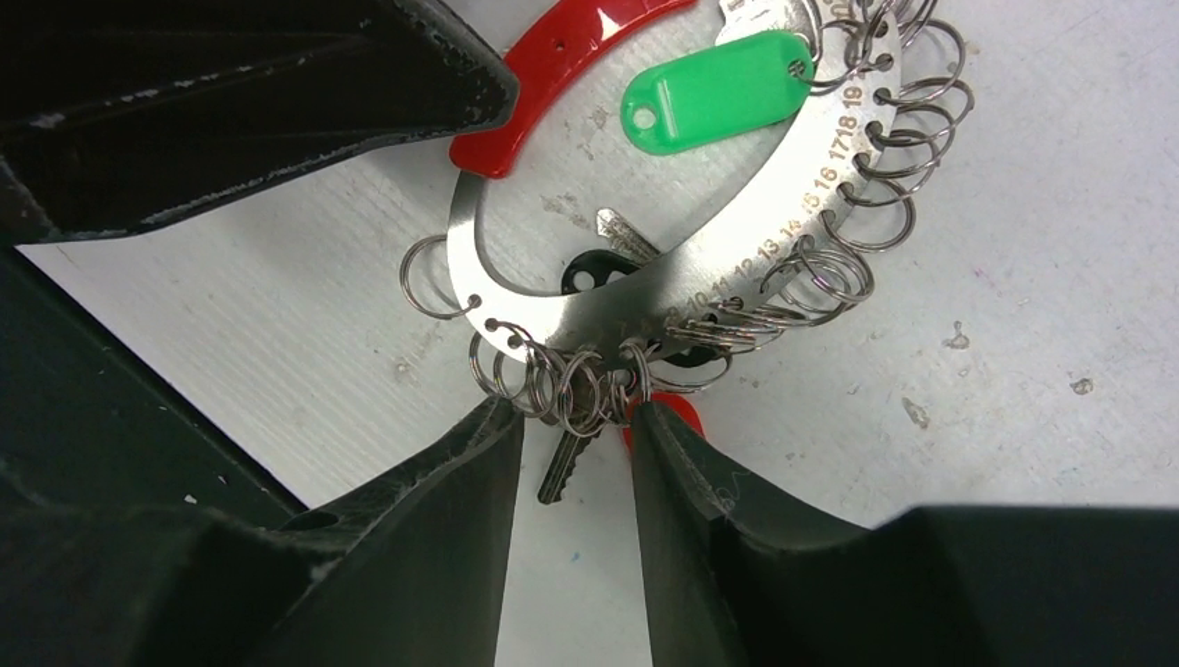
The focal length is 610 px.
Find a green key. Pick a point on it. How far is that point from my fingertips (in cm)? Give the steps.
Where the fingertips would meet: pixel (572, 406), depth: about 14.9 cm
Green key: pixel (718, 93), depth: about 15.3 cm
Forward = object depth - fingertip depth = 15.3 - 14.9 = 0.4 cm
Right of the fingertips: about 3.7 cm
Down from the fingertips: about -7.9 cm
Distance = sqrt(forward^2 + right^2 + down^2) = sqrt(0.4^2 + 3.7^2 + (-7.9)^2) = 8.7 cm
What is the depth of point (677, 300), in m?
0.165
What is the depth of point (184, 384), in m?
0.190
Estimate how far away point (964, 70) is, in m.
0.152
